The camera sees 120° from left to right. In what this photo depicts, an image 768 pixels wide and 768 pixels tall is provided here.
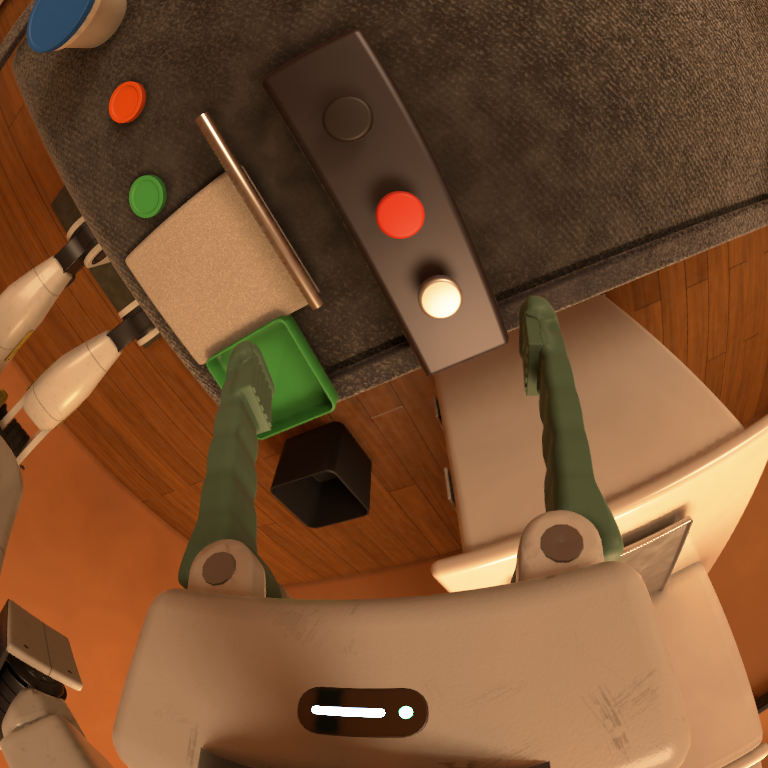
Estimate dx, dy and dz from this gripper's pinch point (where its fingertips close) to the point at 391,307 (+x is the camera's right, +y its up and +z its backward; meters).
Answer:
(0.005, 0.063, -0.209)

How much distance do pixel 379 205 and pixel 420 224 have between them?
0.040 m

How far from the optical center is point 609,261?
1.185ft

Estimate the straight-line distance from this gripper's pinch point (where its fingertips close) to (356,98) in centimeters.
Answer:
22.9

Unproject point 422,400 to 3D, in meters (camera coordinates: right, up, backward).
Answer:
(0.146, -0.063, -1.388)

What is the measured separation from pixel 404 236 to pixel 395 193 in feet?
0.132

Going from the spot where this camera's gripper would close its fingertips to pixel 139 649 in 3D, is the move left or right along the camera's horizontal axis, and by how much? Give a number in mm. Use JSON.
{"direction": "left", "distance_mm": 50}

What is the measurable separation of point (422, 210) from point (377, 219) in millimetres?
41

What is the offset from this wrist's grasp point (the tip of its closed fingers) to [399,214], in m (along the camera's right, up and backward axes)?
(0.011, 0.130, -0.123)

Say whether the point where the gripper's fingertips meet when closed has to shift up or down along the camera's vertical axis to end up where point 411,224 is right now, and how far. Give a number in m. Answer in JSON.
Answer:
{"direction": "up", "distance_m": 0.122}

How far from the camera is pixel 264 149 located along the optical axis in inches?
12.37

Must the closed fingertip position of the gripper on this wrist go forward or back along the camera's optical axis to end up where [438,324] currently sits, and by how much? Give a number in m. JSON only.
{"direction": "forward", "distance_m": 0.215}

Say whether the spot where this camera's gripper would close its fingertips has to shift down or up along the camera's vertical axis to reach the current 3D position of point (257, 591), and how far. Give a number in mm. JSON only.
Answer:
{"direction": "down", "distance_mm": 65}

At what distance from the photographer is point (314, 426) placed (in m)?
1.469

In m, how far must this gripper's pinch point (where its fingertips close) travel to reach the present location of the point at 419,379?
1.166

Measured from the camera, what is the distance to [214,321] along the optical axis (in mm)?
411

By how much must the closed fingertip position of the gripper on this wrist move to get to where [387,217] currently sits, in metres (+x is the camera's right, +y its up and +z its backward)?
(0.000, 0.128, -0.124)

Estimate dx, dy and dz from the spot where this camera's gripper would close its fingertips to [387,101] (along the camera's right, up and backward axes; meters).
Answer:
(0.000, 0.236, -0.087)

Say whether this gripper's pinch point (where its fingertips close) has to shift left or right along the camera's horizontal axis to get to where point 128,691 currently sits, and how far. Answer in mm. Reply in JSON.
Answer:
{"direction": "left", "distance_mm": 49}

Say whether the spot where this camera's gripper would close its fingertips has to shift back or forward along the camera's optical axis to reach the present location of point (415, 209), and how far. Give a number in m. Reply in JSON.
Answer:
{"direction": "forward", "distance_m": 0.120}
